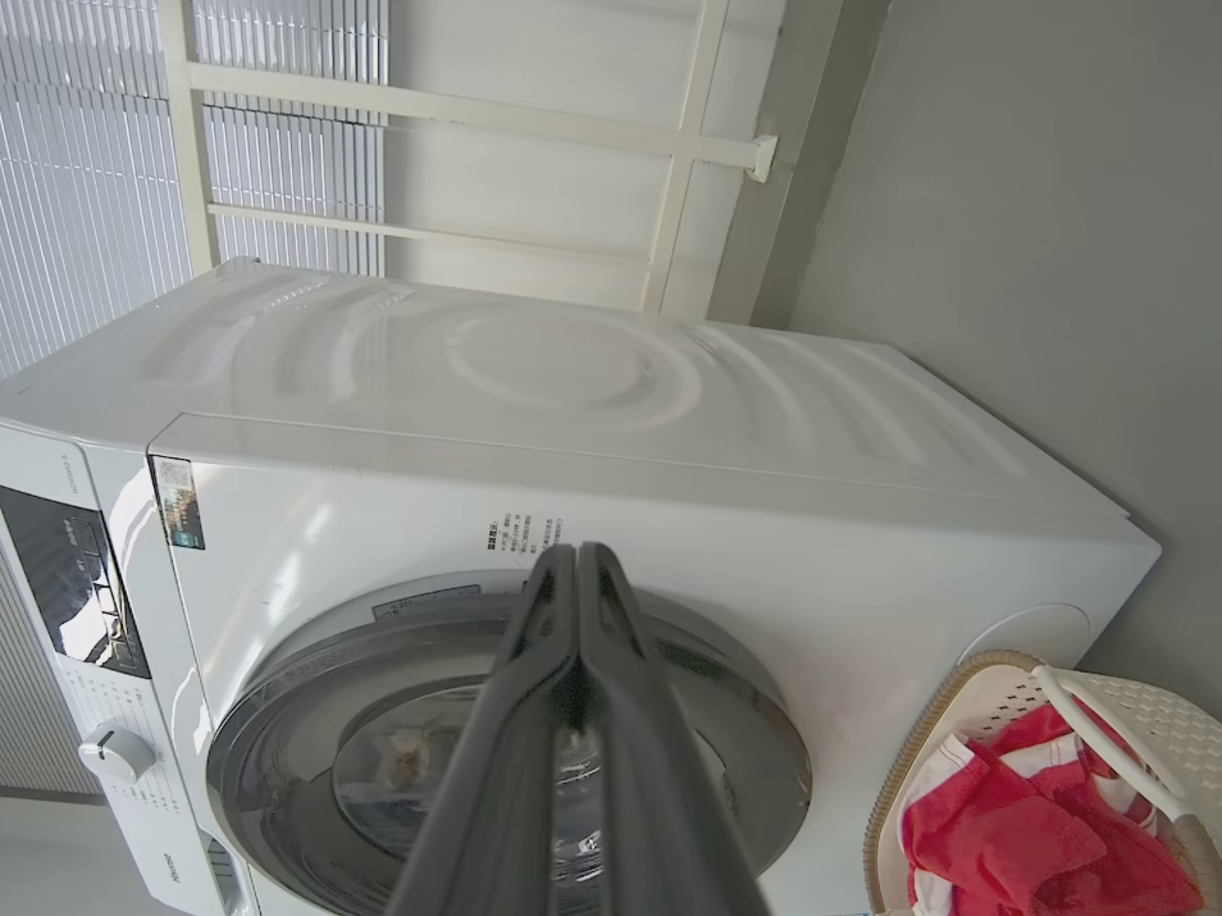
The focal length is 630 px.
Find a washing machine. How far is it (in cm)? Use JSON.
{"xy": [293, 465], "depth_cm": 38.4}
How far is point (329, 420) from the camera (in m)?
0.43
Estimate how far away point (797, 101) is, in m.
1.01
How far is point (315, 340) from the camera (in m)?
0.54
